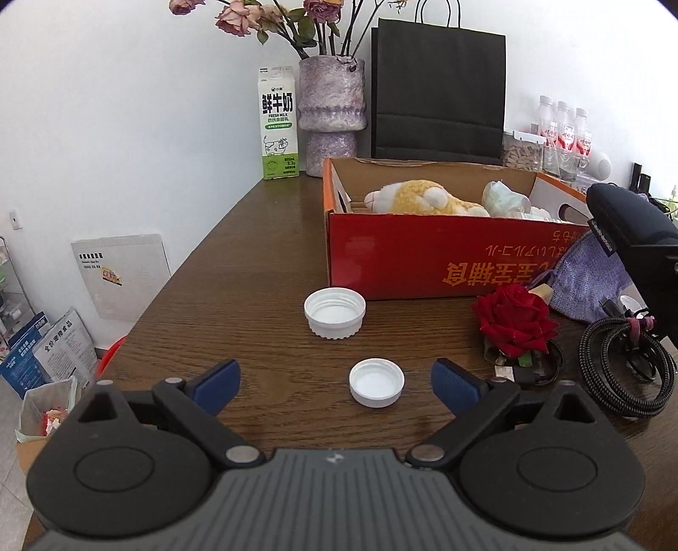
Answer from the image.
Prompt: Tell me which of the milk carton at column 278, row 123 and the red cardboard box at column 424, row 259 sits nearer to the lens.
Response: red cardboard box

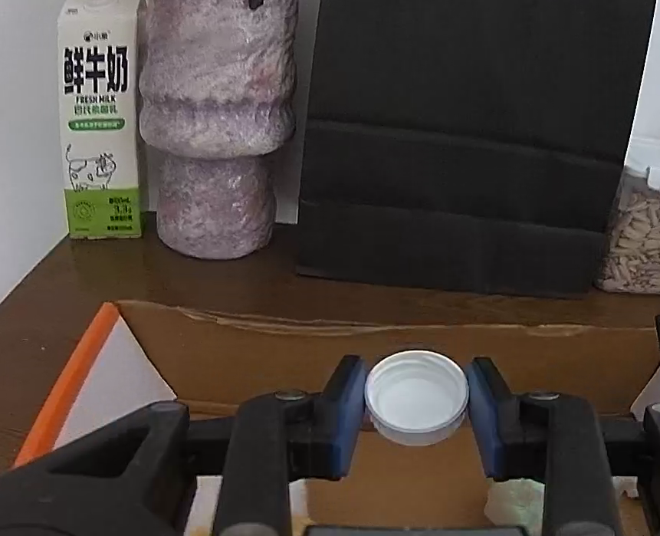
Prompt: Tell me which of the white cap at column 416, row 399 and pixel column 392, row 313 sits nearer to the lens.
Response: white cap at column 416, row 399

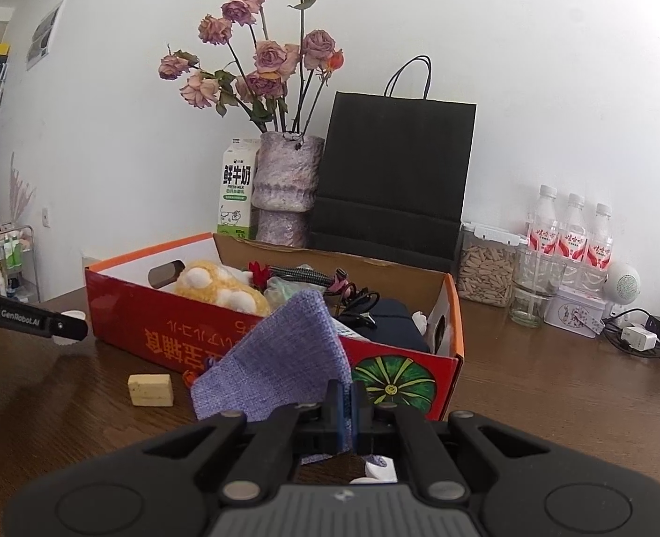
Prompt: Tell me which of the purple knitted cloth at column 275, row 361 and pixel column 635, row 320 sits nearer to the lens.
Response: purple knitted cloth at column 275, row 361

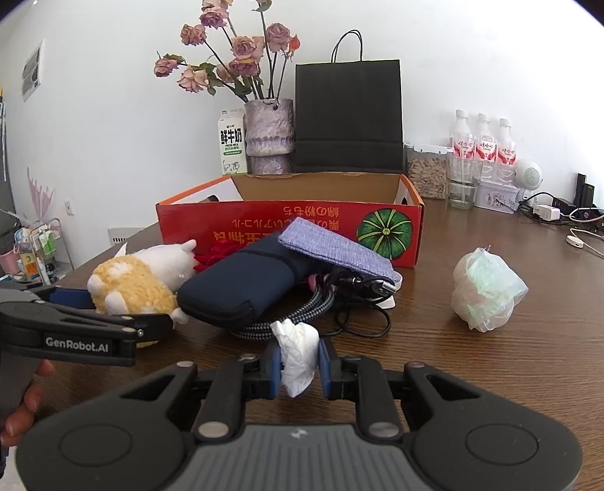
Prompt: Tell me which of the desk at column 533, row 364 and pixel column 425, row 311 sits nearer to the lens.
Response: desk at column 533, row 364

